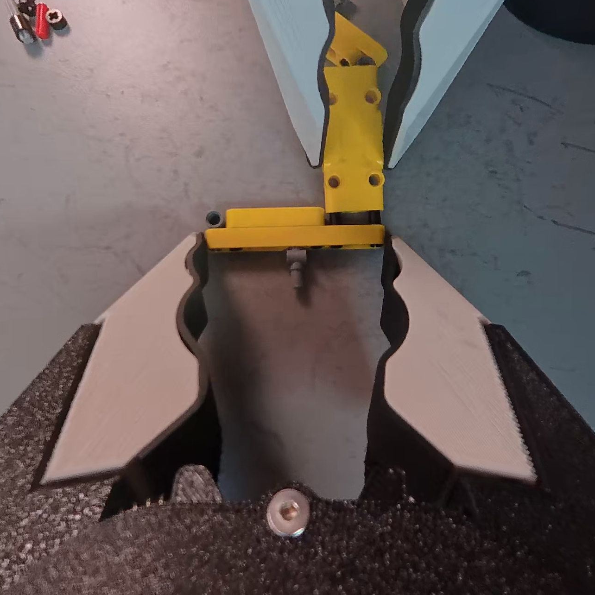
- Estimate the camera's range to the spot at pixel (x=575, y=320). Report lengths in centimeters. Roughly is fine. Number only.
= 15
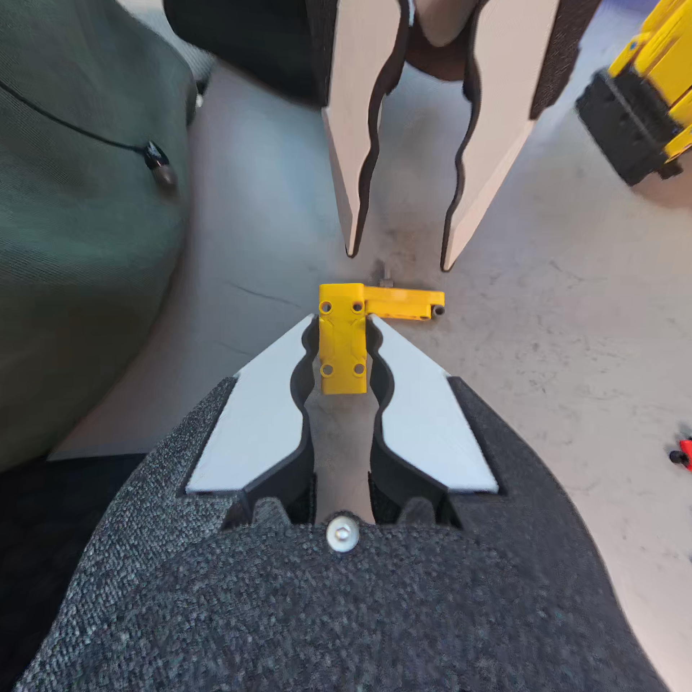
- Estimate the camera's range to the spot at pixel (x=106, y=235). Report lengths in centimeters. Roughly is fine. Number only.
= 14
